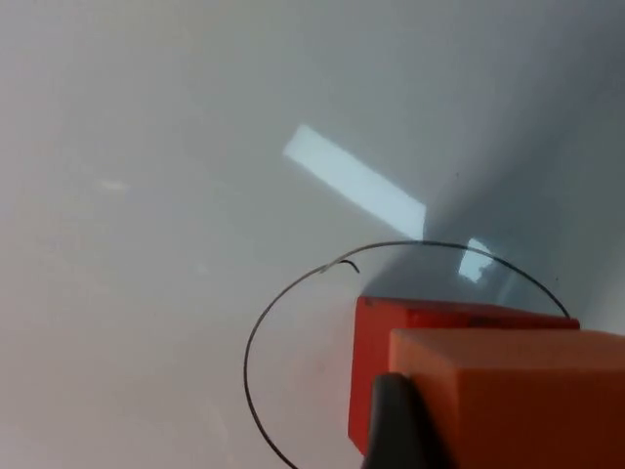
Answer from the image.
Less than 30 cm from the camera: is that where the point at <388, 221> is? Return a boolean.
True

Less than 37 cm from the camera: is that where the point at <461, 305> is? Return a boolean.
True

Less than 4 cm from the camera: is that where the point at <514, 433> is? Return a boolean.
False

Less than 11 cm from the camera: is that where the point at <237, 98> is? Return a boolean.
False

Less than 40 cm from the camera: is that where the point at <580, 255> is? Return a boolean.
True

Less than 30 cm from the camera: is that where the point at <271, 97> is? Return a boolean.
True

